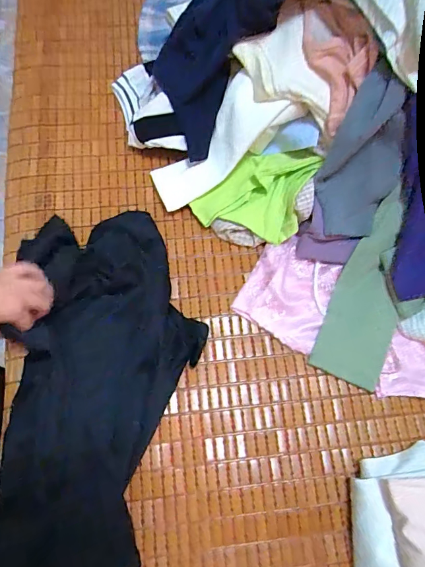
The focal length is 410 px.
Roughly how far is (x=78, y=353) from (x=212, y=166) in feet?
1.11

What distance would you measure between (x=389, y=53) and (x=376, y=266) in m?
0.28

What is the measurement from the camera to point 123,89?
2.329ft

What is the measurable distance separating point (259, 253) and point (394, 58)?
0.30m

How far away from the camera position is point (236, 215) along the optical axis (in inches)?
24.59

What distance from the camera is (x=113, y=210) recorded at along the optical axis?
647mm

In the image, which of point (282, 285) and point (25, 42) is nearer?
point (282, 285)

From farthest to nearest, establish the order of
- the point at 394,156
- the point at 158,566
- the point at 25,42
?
the point at 25,42 > the point at 394,156 > the point at 158,566

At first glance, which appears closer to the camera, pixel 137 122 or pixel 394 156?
pixel 394 156

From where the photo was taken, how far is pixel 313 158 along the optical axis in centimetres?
60.9

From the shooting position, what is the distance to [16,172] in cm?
65.2

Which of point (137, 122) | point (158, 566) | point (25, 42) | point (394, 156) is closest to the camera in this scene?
point (158, 566)

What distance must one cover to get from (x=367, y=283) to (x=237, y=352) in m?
0.22

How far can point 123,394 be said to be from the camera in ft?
1.76

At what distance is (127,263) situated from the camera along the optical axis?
0.58 m

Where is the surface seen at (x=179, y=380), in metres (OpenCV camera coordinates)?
(-0.045, 0.132, 0.559)

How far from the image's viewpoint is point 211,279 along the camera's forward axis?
2.020 feet

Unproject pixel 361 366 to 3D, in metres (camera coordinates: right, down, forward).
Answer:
(0.210, 0.117, 0.579)

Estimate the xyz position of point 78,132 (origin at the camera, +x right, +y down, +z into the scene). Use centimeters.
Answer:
(-22.4, -25.2, 68.7)

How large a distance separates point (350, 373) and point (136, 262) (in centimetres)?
33.8

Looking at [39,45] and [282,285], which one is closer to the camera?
[282,285]

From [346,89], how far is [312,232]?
19.8 centimetres

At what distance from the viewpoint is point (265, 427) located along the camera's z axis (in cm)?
55.4
